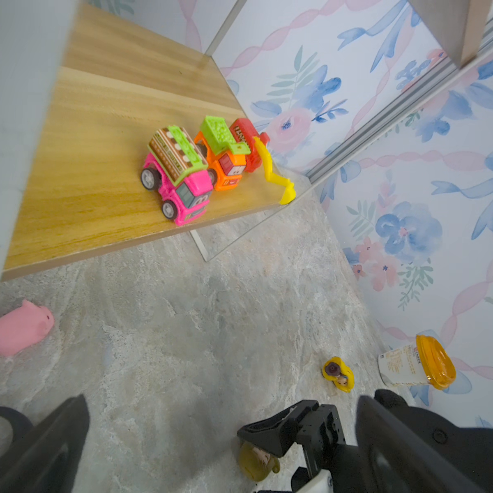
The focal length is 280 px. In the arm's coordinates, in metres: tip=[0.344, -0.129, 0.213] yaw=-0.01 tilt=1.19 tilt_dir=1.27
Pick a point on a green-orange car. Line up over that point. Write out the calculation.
Green-orange car: at (221, 154)
Spot straight below the gripper: (70, 447)
Error right in the picture ≈ 0.016 m
Error up in the picture ≈ 0.167 m
Picture right, in the arm's axes = (cos(yaw), sin(yaw)) = (cos(-0.01), sin(-0.01)) = (1.000, -0.010)
Picture up, in the arm's axes = (-sin(yaw), cos(yaw)) = (0.010, 1.000)
Move = error right × picture right + error up × picture up = 0.016 × (1.000, -0.010) + 0.167 × (0.010, 1.000) = (0.018, 0.167) m
Target = tip + move = (0.344, -0.129) + (0.018, 0.167) = (0.362, 0.038) m
Length of the move = √(0.018² + 0.167²) = 0.168 m
Lined up already (within 0.02 m)? 0.168 ≥ 0.02, so no
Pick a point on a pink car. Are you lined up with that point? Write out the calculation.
Pink car: at (178, 178)
Spot straight below the gripper: (70, 447)
Error right in the picture ≈ -0.018 m (as if seen from straight overhead; perspective puts the point's pixel right of the landing spot)
Error up in the picture ≈ 0.114 m
Picture right, in the arm's axes = (cos(yaw), sin(yaw)) = (cos(-0.01), sin(-0.01)) = (1.000, -0.010)
Picture up, in the arm's axes = (-sin(yaw), cos(yaw)) = (0.010, 1.000)
Move = error right × picture right + error up × picture up = -0.018 × (1.000, -0.010) + 0.114 × (0.010, 1.000) = (-0.017, 0.114) m
Target = tip + move = (0.344, -0.129) + (-0.017, 0.114) = (0.327, -0.015) m
Length of the move = √((-0.017)² + 0.114²) = 0.115 m
Lined up (within 0.02 m)? 0.115 ≥ 0.02, so no
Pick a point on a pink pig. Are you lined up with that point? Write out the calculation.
Pink pig: at (18, 326)
Spot straight below the gripper: (70, 447)
Error right in the picture ≈ -0.067 m
Error up in the picture ≈ 0.071 m
Picture right, in the arm's axes = (cos(yaw), sin(yaw)) = (cos(-0.01), sin(-0.01)) = (1.000, -0.010)
Picture up, in the arm's axes = (-sin(yaw), cos(yaw)) = (0.010, 1.000)
Move = error right × picture right + error up × picture up = -0.067 × (1.000, -0.010) + 0.071 × (0.010, 1.000) = (-0.066, 0.072) m
Target = tip + move = (0.344, -0.129) + (-0.066, 0.072) = (0.278, -0.057) m
Length of the move = √((-0.066)² + 0.072²) = 0.098 m
Lined up (within 0.02 m)? 0.098 ≥ 0.02, so no
